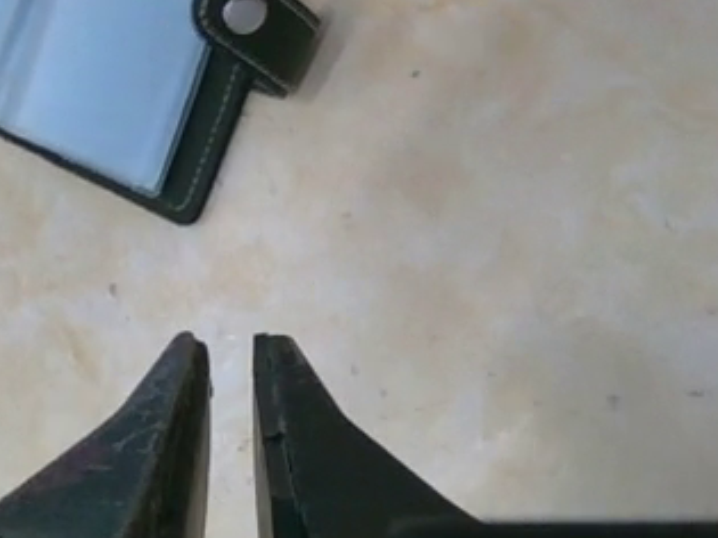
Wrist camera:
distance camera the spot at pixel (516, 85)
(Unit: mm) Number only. 235
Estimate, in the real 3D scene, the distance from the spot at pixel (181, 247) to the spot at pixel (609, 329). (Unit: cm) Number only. 11.5
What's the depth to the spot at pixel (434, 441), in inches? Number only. 9.4
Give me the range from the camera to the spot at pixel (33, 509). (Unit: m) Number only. 0.081
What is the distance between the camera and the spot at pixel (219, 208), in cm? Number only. 26.5
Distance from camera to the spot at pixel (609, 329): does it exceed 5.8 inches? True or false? true
